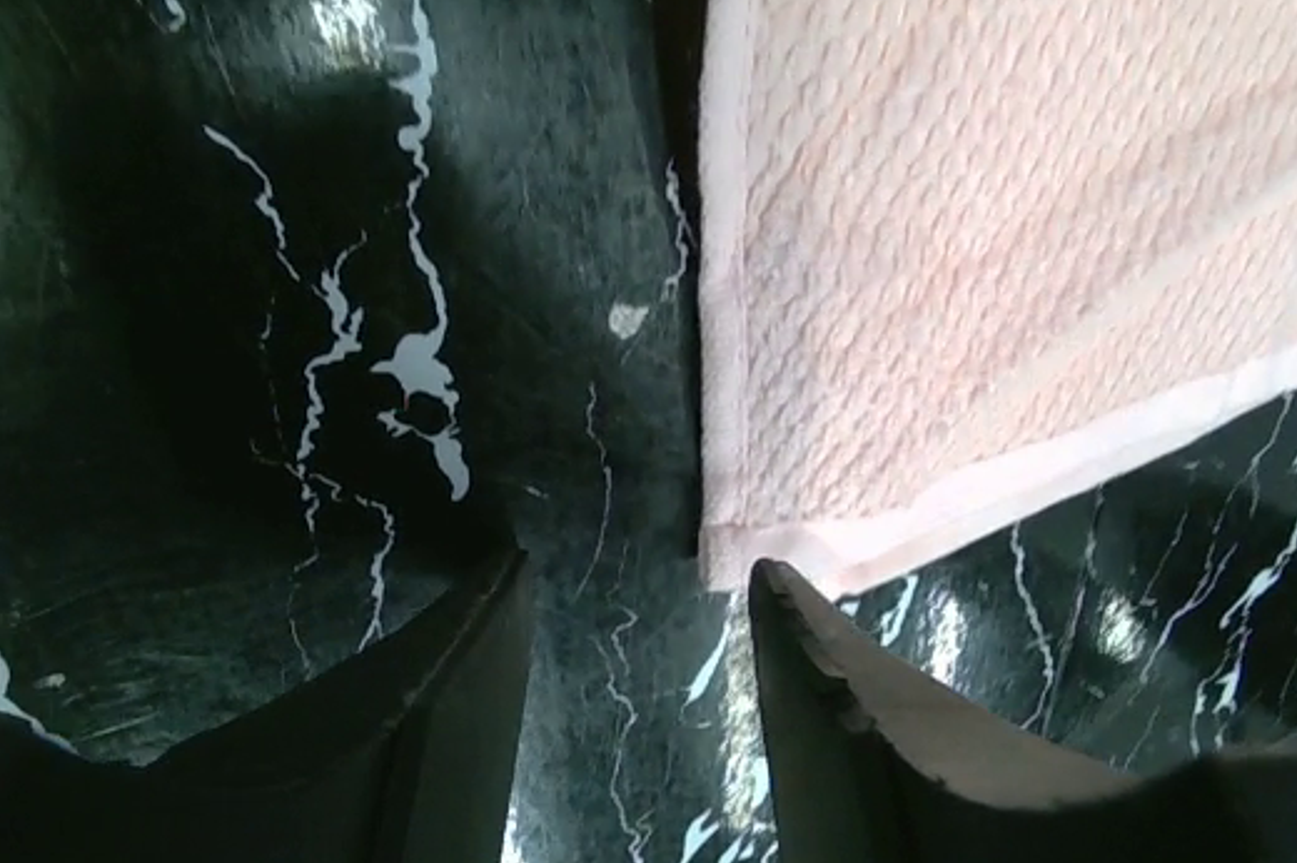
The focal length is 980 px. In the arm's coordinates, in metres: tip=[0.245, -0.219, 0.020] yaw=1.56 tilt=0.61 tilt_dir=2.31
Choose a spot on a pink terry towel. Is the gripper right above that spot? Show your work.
Pink terry towel: pixel (1073, 135)
Where the gripper would land: (605, 549)
Offset right in the picture ≈ 0.083 m
Offset up in the picture ≈ 0.062 m
Picture right, in the arm's axes = (cos(yaw), sin(yaw)) = (cos(1.56), sin(1.56)) = (0.011, 1.000)
Picture up, in the arm's axes = (-sin(yaw), cos(yaw)) = (-1.000, 0.011)
Move = offset right · picture right + offset up · picture up = 0.083 · (0.011, 1.000) + 0.062 · (-1.000, 0.011) = (-0.061, 0.084) m
Goal = tip + move = (0.245, -0.219) + (-0.061, 0.084) = (0.184, -0.135) m
Length of the move = √((-0.061)² + 0.084²) = 0.104 m
Lined up (within 0.02 m)? 0.104 ≥ 0.02, so no
